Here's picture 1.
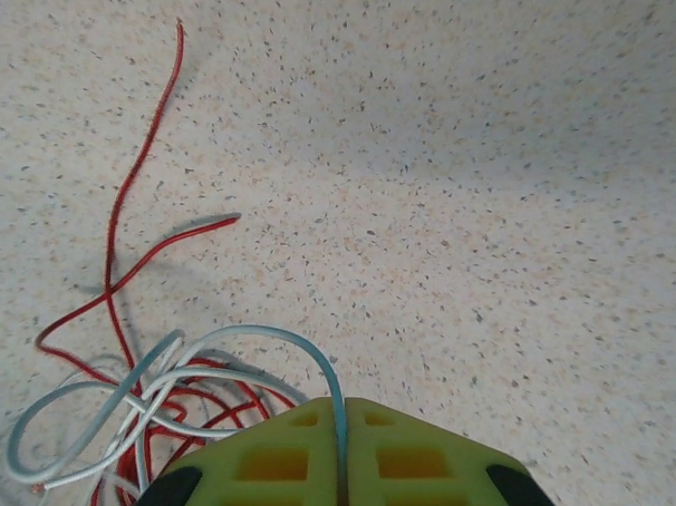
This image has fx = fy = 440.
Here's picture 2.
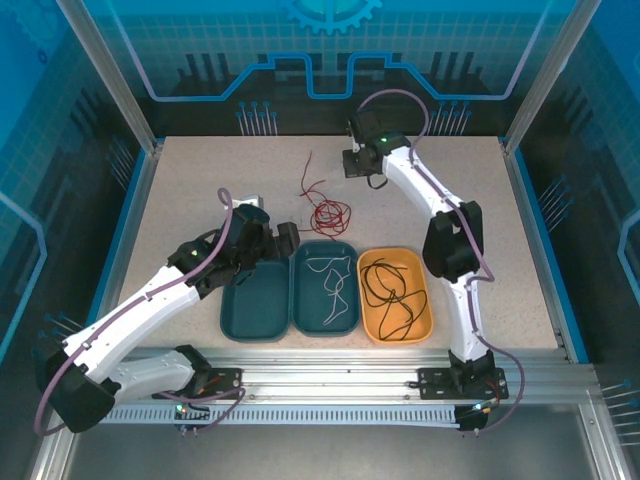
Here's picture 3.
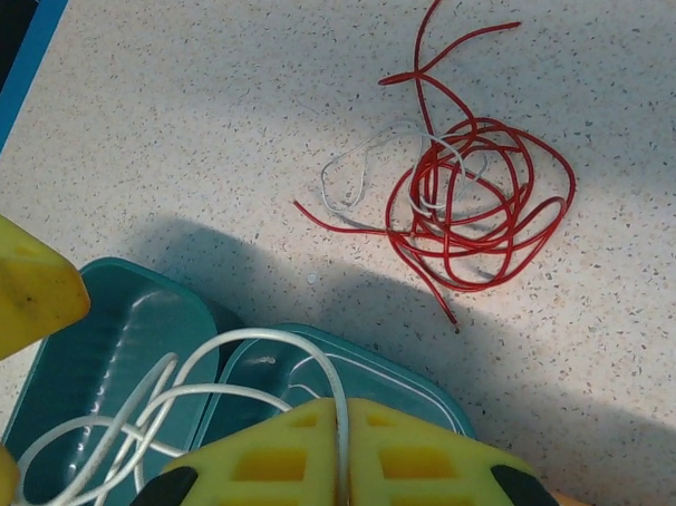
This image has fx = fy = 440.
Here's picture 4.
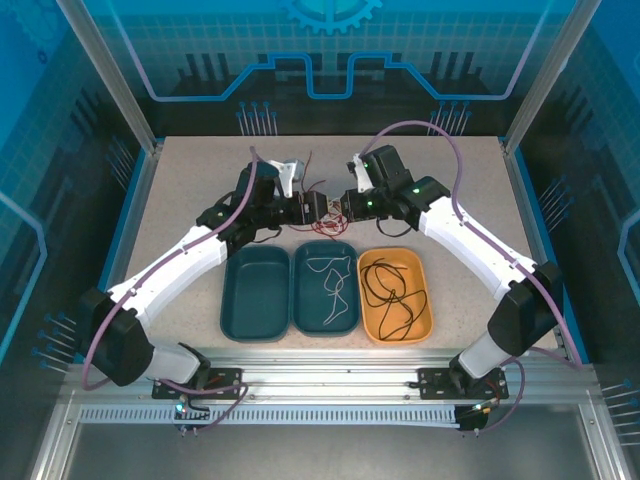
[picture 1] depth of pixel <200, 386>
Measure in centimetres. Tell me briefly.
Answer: 22.9 cm.
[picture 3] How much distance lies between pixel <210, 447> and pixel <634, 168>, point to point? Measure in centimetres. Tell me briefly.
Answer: Straight line: 30.3 cm.
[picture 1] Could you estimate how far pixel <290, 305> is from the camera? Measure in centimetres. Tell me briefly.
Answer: Close to 23.3 cm.
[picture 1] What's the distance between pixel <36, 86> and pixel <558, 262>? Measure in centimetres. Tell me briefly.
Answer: approx 32.1 cm
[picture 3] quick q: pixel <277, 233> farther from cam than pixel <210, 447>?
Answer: Yes.
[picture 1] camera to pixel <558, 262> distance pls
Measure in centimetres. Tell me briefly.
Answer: Somewhere near 22.5 cm.
